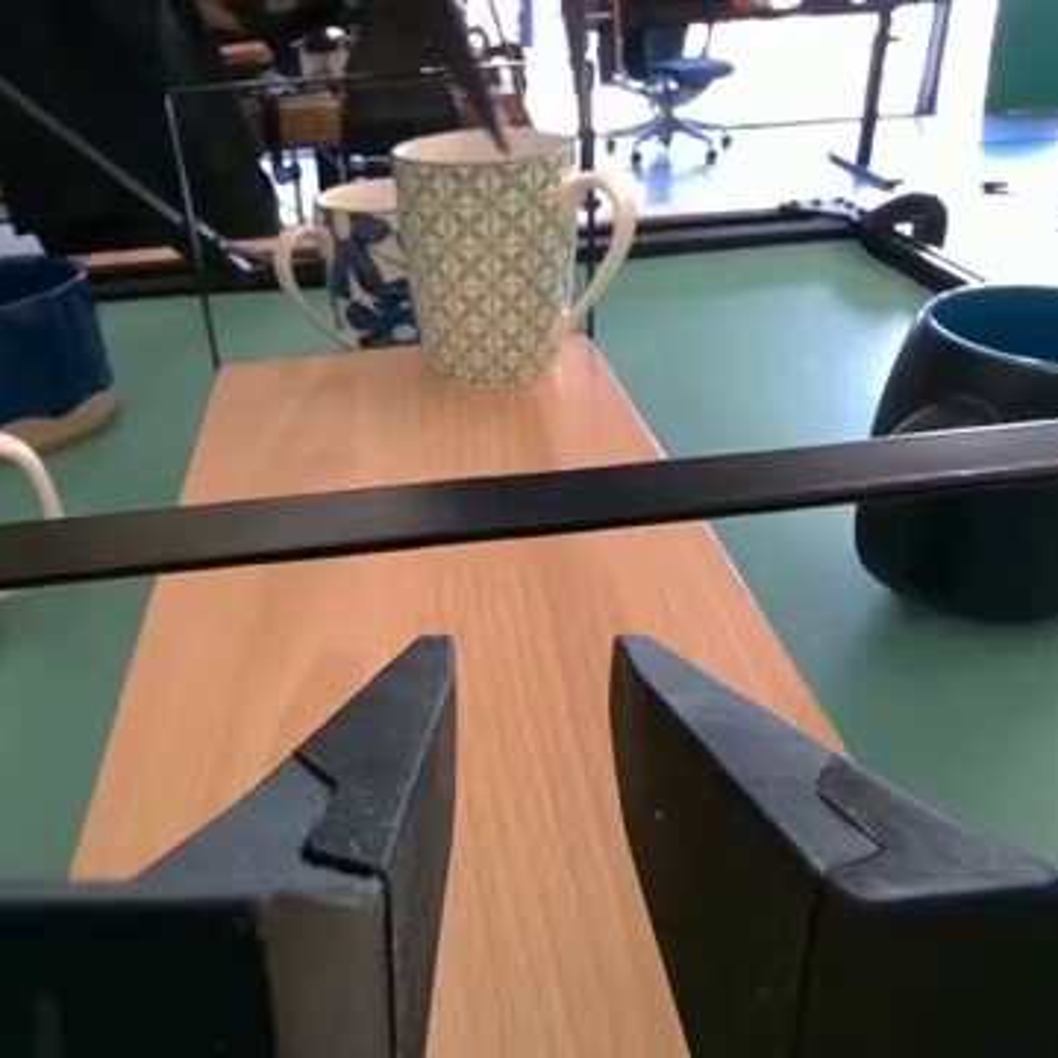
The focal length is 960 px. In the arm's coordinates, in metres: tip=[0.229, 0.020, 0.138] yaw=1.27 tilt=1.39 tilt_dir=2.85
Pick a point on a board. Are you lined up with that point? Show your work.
Board: pixel (442, 615)
Where the gripper would land if it went straight down: below the picture
Error right in the picture ≈ -0.026 m
Error up in the picture ≈ 0.156 m
Picture right, in the arm's axes = (cos(yaw), sin(yaw)) = (cos(1.27), sin(1.27)) = (0.296, 0.955)
Picture up, in the arm's axes = (-sin(yaw), cos(yaw)) = (-0.955, 0.296)
Move = error right × picture right + error up × picture up = -0.026 × (0.296, 0.955) + 0.156 × (-0.955, 0.296) = (-0.157, 0.021) m
New position = tip + move = (0.229, 0.020) + (-0.157, 0.021) = (0.072, 0.041) m
Distance to move = √((-0.157)² + 0.021²) = 0.158 m
Lined up (within 0.02 m)? 0.158 ≥ 0.02, so no
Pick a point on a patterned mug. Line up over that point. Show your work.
Patterned mug: pixel (498, 263)
Where the gripper would land if it went straight down: below the picture
Error right in the picture ≈ -0.001 m
Error up in the picture ≈ 0.354 m
Picture right, in the arm's axes = (cos(yaw), sin(yaw)) = (cos(1.27), sin(1.27)) = (0.296, 0.955)
Picture up, in the arm's axes = (-sin(yaw), cos(yaw)) = (-0.955, 0.296)
Move = error right × picture right + error up × picture up = -0.001 × (0.296, 0.955) + 0.354 × (-0.955, 0.296) = (-0.338, 0.104) m
New position = tip + move = (0.229, 0.020) + (-0.338, 0.104) = (-0.109, 0.124) m
Distance to move = √((-0.338)² + 0.104²) = 0.354 m
Lined up before the move (within 0.02 m)? 0.354 ≥ 0.02, so no
